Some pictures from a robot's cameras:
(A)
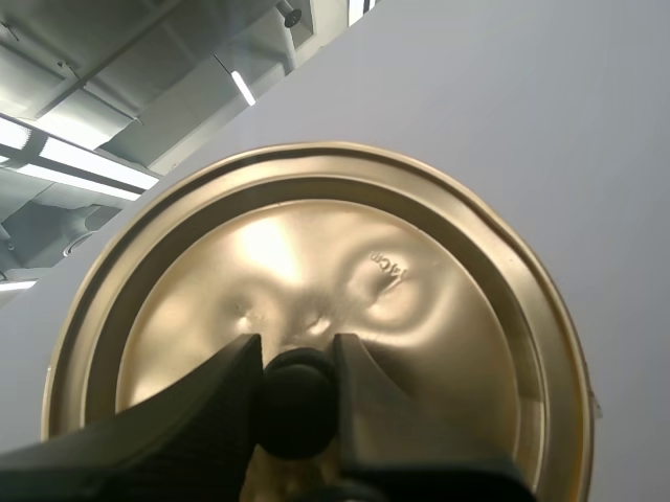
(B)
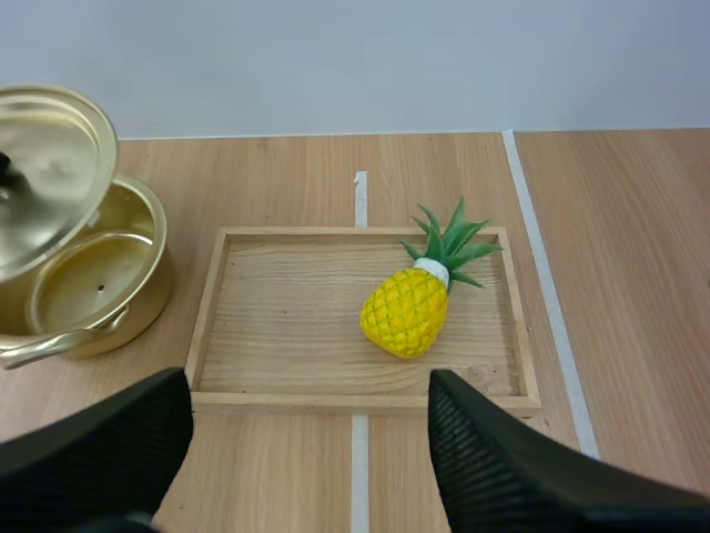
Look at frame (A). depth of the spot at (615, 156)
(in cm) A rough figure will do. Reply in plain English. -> Estimated at 29 cm.
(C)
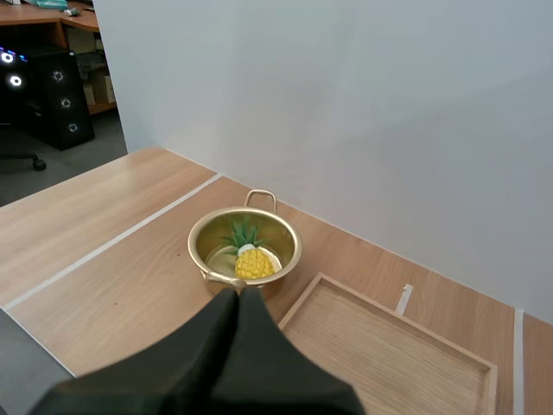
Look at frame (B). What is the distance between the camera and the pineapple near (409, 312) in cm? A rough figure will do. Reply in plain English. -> I'd estimate 30 cm.
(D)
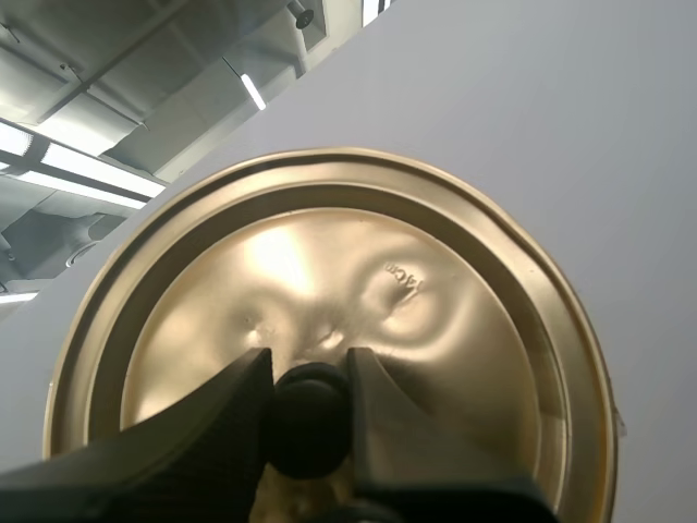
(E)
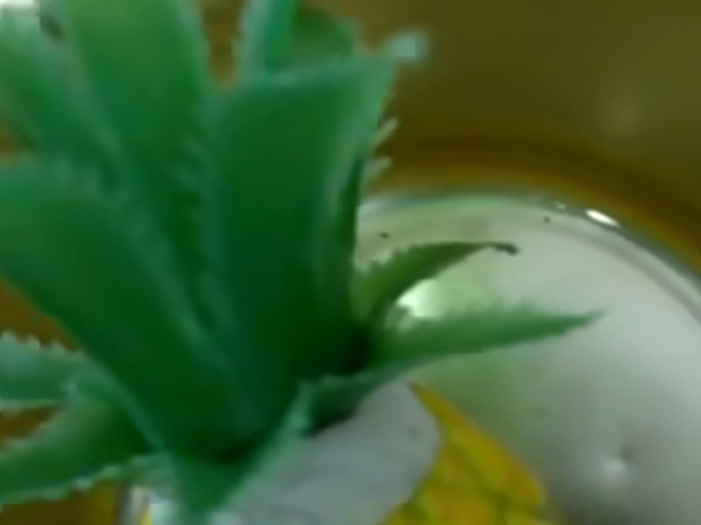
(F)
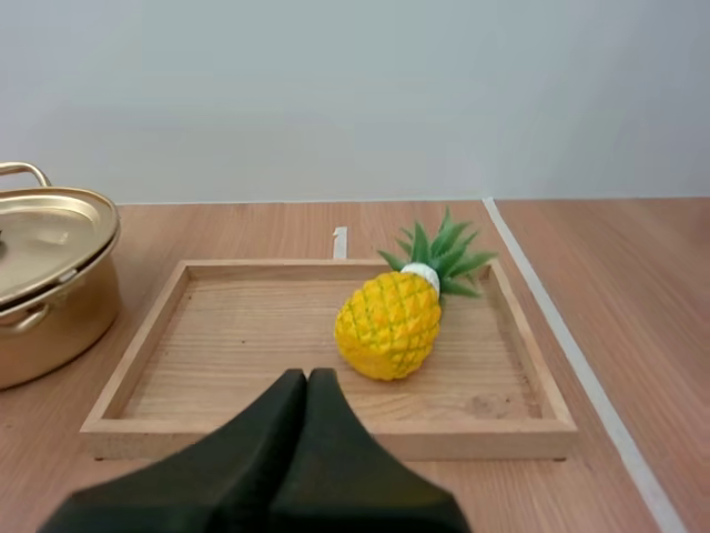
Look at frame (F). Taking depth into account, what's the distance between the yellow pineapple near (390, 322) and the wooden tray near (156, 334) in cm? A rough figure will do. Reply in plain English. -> Straight line: 17 cm.
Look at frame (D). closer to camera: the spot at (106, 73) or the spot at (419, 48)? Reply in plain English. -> The spot at (419, 48) is in front.
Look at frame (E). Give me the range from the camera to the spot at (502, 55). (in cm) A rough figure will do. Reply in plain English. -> I'd estimate 13 cm.
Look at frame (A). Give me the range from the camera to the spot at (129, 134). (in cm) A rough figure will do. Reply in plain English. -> The depth is 168 cm.
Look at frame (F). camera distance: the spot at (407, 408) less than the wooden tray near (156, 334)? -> Yes.
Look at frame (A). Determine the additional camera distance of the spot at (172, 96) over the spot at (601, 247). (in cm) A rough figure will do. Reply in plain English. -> It's 136 cm deeper.
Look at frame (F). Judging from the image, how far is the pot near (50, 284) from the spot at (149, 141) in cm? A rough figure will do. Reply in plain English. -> roughly 24 cm
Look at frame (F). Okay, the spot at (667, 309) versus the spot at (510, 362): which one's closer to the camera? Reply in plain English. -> The spot at (510, 362) is the nearer one.
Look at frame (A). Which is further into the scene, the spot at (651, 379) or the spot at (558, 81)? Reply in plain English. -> The spot at (558, 81) is farther.
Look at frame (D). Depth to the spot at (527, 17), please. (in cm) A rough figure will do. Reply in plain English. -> Estimated at 32 cm.
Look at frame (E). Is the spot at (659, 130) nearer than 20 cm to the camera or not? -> Yes.
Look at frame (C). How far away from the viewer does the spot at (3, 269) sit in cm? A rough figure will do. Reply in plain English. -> Roughly 49 cm.
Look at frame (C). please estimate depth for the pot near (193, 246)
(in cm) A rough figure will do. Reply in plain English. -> I'd estimate 47 cm.
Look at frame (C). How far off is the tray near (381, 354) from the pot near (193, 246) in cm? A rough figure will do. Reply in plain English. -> Approximately 29 cm.
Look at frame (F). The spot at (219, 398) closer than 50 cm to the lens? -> Yes.
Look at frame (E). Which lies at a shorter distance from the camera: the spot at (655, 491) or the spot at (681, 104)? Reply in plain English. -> The spot at (681, 104) is in front.
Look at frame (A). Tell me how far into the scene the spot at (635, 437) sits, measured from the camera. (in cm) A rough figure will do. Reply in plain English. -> Close to 26 cm.
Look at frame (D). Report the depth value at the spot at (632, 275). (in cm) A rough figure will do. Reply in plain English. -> Close to 28 cm.
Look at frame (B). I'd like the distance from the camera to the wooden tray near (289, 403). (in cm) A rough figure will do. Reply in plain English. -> Estimated at 31 cm.
